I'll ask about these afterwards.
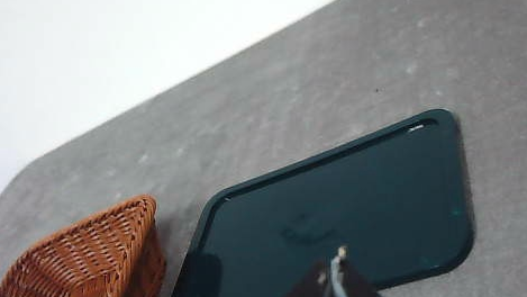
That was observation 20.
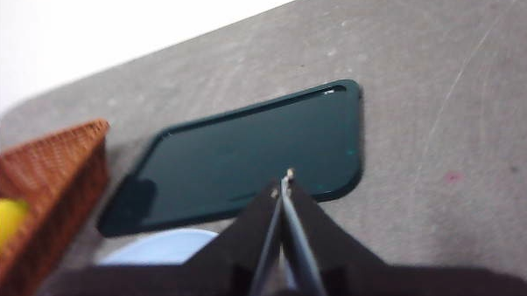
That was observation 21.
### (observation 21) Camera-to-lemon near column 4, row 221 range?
approximately 36.7 centimeters

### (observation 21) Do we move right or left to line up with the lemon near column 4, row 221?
left

